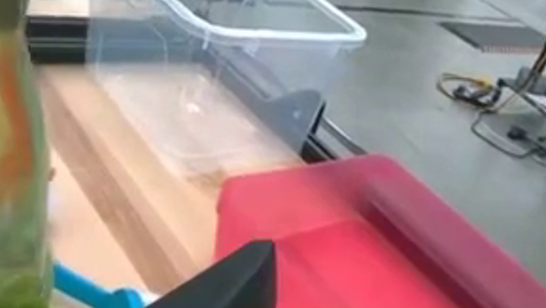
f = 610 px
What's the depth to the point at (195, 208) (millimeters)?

529 mm

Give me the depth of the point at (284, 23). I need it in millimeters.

652 mm

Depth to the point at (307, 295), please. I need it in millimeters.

391 mm

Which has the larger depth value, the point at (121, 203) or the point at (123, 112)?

the point at (123, 112)

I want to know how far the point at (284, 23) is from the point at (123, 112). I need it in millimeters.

185 mm

